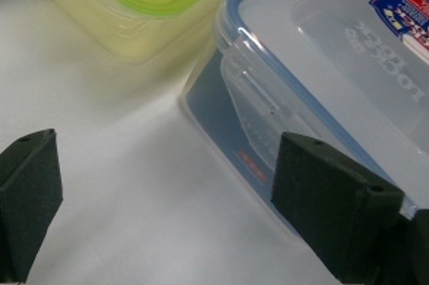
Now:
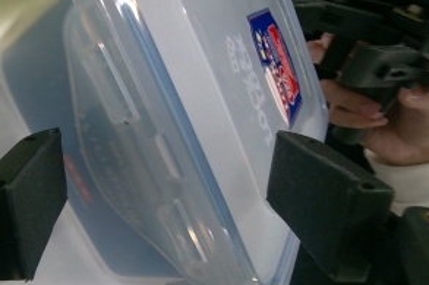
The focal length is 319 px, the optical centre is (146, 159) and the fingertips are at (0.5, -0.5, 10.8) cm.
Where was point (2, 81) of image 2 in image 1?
[189, 113]
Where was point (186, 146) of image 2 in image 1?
[316, 114]
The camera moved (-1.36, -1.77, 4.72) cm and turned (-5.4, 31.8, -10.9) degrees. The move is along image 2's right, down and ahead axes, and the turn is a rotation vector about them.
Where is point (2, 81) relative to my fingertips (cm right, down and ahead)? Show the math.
In image 1: (189, 113)
Lens distortion: small, but the shift is too small to rely on once the turn is undone
Depth ~ 11.8 cm
Right of the camera = (x - centre x) * depth / focal length = (2 - 146) * 11.8 / 319 = -5.3 cm
Down from the camera = (y - centre y) * depth / focal length = (81 - 159) * 11.8 / 319 = -2.9 cm
Offset = (right, down, depth) - fingertips = (-5.3, -2.9, 11.8) - (0.5, -0.5, 10.8) = (-5.8, -2.4, 1.0) cm
If I closed now, would that point be between the fingertips? no
